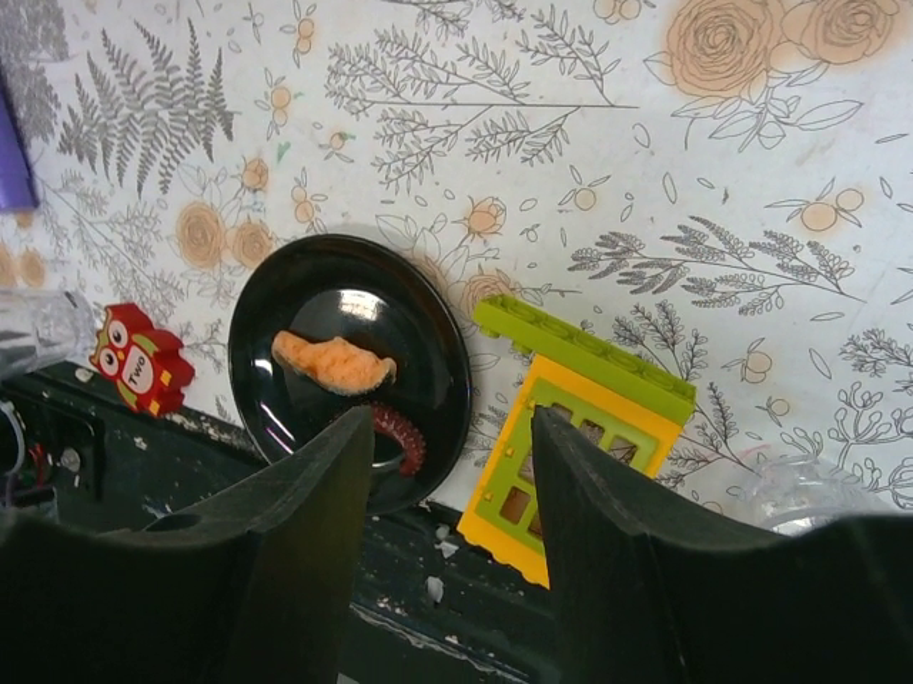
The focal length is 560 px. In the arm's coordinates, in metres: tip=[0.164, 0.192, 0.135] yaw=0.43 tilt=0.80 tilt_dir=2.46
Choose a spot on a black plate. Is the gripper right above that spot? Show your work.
Black plate: pixel (328, 285)
Where the gripper would land: (546, 360)
Error right in the picture ~ -0.123 m
Error up in the picture ~ 0.027 m
Picture right, in the arm's axes = (cos(yaw), sin(yaw)) = (cos(0.43), sin(0.43)) = (0.909, 0.417)
Picture up, in the arm's axes = (-sin(yaw), cos(yaw)) = (-0.417, 0.909)
Move = error right * picture right + error up * picture up = -0.123 * (0.909, 0.417) + 0.027 * (-0.417, 0.909) = (-0.123, -0.027) m
New position = tip + move = (0.164, 0.192) + (-0.123, -0.027) = (0.041, 0.165) m
Distance to move = sqrt((-0.123)**2 + (-0.027)**2) = 0.126 m
Lined up (within 0.02 m)? 0.126 >= 0.02, so no
